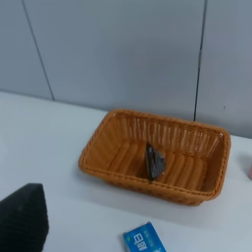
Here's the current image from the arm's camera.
### Measure the width of the basket at pixel (113,176) from the image. In inches, please. Reply in plain English.
Around 7.0 inches, I'd say.

### Next: overall length of the basket at pixel (113,176). In inches, please. Reply in plain English.
I'd guess 11.6 inches.

